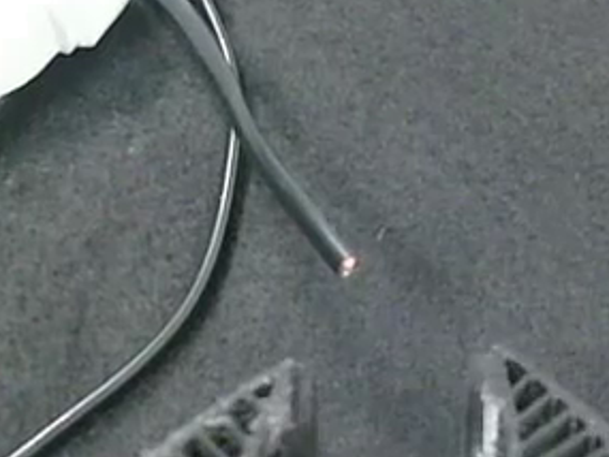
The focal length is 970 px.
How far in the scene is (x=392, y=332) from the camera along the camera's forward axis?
195mm

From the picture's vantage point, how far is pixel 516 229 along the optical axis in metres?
0.208

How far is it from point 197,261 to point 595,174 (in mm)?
91

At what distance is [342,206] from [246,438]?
0.318 feet

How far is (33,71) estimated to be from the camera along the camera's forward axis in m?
0.202

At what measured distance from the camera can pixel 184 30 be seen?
22.0cm

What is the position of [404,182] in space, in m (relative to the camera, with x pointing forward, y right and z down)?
(0.211, 0.022, -0.010)

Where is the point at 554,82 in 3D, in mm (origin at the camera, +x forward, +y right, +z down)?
(227, 59, -35)

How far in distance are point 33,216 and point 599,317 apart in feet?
0.386

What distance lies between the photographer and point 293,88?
0.220 meters

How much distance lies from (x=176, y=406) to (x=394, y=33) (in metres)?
0.102

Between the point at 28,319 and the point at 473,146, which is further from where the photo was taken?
the point at 473,146

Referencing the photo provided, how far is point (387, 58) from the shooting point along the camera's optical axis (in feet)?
0.742

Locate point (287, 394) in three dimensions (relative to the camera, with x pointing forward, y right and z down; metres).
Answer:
(0.127, -0.002, 0.022)

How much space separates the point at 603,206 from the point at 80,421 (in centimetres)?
11.9

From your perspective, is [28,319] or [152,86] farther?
[152,86]

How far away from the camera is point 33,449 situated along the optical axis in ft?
0.580

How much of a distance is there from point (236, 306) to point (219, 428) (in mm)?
77

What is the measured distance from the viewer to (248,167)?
8.25 inches

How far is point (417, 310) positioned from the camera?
0.647 ft
